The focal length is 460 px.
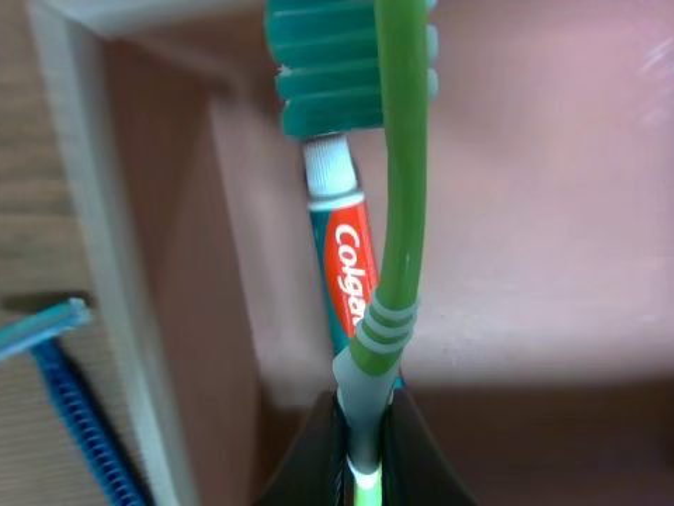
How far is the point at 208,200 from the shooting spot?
0.554ft

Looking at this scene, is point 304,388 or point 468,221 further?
point 304,388

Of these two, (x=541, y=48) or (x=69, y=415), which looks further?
(x=69, y=415)

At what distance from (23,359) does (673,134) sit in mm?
271

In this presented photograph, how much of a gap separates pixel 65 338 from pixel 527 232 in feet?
0.625

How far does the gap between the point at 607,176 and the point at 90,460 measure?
0.243 m

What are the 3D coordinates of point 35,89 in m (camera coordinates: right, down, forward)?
(-0.109, -0.059, 0.168)

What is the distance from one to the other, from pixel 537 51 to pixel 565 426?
15.2 centimetres

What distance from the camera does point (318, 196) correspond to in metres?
0.154

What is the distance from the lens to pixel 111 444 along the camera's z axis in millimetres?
201

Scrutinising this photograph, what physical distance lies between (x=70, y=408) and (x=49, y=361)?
0.022 m

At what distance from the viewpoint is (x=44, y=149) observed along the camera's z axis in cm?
17.3

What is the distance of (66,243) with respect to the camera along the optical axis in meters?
0.181

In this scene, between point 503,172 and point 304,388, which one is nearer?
point 503,172

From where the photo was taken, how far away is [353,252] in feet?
0.521

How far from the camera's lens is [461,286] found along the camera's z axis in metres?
0.177

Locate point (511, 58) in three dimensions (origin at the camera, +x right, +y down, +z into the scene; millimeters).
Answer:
(61, -68, 156)

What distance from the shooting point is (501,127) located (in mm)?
161

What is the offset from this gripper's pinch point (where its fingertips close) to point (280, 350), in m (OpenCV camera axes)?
(-0.026, 0.006, 0.093)

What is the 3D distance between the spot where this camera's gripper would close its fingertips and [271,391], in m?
0.104

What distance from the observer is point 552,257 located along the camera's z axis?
0.568ft

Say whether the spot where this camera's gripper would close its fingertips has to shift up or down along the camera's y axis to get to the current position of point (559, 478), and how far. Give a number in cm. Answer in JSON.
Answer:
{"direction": "down", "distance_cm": 6.6}

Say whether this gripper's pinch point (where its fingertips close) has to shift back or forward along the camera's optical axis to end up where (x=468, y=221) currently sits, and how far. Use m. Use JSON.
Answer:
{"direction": "forward", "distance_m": 0.075}

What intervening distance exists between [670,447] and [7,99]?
300 mm

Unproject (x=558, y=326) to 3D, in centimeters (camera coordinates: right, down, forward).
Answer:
(8.9, 3.0, 18.0)
